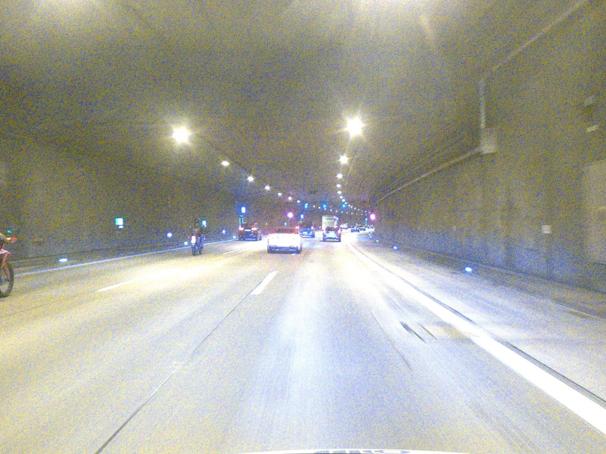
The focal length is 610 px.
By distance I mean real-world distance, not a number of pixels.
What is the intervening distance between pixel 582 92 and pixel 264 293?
8.31 meters

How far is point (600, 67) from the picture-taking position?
41.4 feet

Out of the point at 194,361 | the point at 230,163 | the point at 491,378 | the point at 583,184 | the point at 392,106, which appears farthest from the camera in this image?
the point at 230,163

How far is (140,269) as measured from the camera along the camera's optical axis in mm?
20372

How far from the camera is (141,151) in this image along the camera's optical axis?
29.9m

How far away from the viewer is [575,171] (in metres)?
13.7

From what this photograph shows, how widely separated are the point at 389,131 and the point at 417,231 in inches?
532

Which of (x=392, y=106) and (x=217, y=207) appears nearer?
(x=392, y=106)

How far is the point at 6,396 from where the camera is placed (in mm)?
5520

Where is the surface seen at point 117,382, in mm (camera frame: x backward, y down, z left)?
(-5972, 1427, 1780)

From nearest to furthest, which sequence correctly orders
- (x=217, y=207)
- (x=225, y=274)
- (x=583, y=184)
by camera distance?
(x=583, y=184)
(x=225, y=274)
(x=217, y=207)

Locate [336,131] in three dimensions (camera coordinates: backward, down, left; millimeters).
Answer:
(-24587, -3671, -1346)

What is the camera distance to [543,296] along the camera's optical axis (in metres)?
13.3

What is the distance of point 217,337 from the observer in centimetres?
832

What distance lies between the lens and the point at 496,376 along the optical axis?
6.22 metres

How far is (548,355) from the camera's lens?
23.6 ft

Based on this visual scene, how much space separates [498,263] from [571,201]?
6175mm

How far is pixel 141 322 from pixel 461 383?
547 centimetres

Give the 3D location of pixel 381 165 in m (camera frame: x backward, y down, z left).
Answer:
(-38.91, -3.78, -5.04)

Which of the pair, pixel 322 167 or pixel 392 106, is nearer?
pixel 392 106

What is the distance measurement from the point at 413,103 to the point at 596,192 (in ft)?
30.9

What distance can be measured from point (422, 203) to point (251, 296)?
77.2ft
